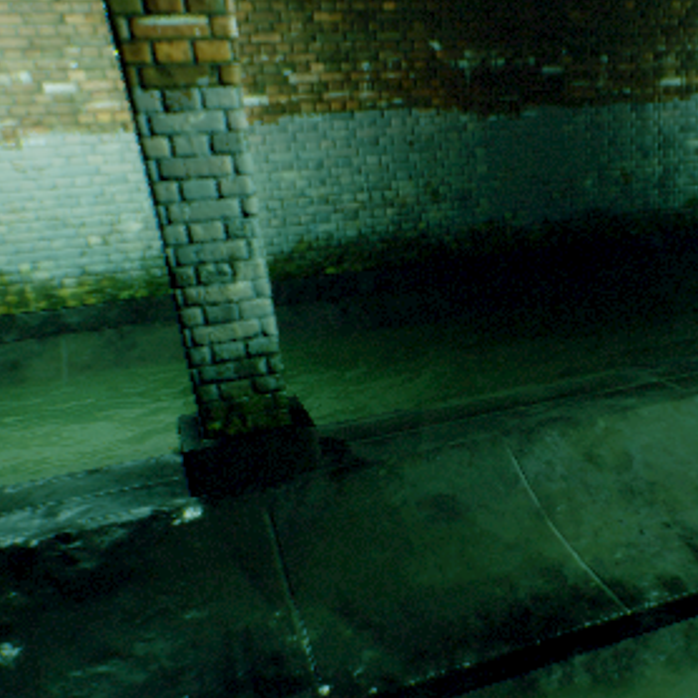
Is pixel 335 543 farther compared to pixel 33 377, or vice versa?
pixel 33 377

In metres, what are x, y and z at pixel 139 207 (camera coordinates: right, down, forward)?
(-1.93, -1.34, 8.63)

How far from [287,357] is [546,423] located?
4.06m

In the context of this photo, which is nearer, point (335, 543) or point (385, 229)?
point (335, 543)

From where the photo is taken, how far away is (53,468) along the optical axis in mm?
5808

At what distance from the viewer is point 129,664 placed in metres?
3.25

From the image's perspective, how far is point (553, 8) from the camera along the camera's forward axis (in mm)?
8904

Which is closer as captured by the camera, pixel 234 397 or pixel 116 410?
pixel 234 397

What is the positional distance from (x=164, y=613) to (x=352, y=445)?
52.7 inches

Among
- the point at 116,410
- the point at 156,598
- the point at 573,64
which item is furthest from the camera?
the point at 573,64

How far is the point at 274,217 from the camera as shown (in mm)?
8904

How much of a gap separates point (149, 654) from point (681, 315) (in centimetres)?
701

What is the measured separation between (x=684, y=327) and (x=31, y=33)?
21.8 ft

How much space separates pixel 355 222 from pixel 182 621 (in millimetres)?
6219

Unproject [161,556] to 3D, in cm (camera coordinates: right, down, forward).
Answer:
(-78, 92, 371)

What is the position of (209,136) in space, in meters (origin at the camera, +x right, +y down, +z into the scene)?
(-0.56, -0.90, 3.79)

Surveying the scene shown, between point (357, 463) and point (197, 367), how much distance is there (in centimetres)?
89

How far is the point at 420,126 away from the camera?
900cm

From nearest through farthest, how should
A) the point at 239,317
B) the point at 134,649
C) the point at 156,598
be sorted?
the point at 134,649
the point at 156,598
the point at 239,317

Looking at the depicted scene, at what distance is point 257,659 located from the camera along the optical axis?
3.17 m

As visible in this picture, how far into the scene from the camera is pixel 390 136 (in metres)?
8.96

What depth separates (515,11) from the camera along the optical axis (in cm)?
883

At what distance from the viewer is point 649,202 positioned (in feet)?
32.0
